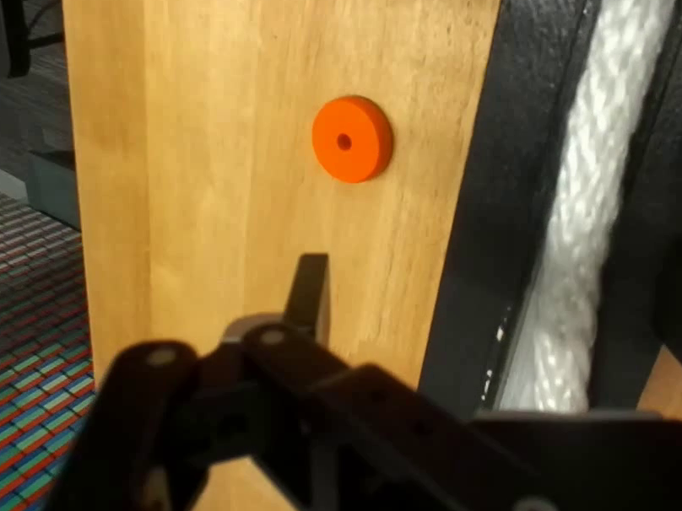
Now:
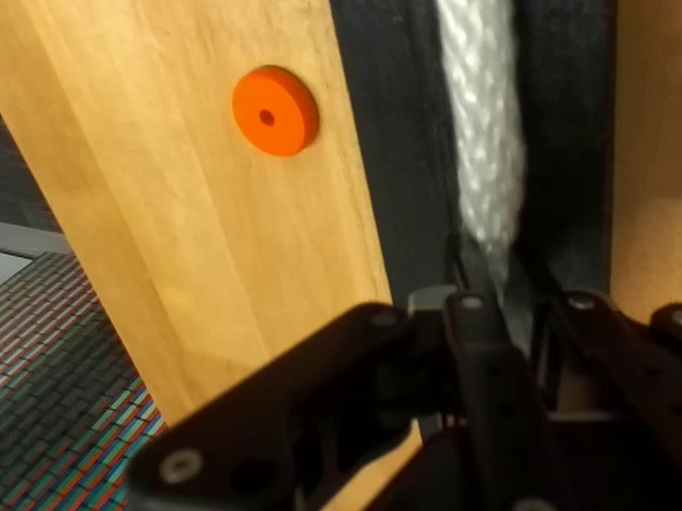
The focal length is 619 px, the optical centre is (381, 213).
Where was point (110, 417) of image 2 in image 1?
[10, 378]
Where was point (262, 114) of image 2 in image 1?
[341, 137]
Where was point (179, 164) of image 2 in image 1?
[231, 155]
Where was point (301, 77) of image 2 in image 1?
[389, 117]
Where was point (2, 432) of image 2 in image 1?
out of view
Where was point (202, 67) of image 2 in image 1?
[296, 77]
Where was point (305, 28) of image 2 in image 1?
[412, 76]
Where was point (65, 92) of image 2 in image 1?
[145, 54]
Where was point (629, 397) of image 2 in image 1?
on the gripper
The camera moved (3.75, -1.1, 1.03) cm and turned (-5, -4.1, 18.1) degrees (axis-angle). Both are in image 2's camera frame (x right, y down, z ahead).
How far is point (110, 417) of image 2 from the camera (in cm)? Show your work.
Match in image 1: (10, 378)
Lens distortion: small
With the camera's turn undone = (10, 378) rotated by (5, 4.1, -18.1) degrees = (132, 411)
Parallax in x = 132 - 110 = 22 px
Pixels from centre = 132 - 381 = -249 px
Depth = (focal length * move right - pixels from centre * move ahead) / parallax = (619 * 3.75 - (-249) * 1.03) / 22 = (2321.25 - (-256.47)) / 22 = 2577.72 / 22 = 117.2 cm
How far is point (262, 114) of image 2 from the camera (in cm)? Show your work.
Match in image 1: (341, 137)
Lens distortion: small
With the camera's turn undone = (341, 137) rotated by (5, 4.1, -18.1) degrees = (354, 92)
Parallax in x = 354 - 262 = 92 px
Pixels from centre = 354 - 381 = -27 px
Depth = (focal length * move right - pixels from centre * move ahead) / parallax = (619 * 3.75 - (-27) * 1.03) / 92 = (2321.25 - (-27.81)) / 92 = 2349.06 / 92 = 25.5 cm
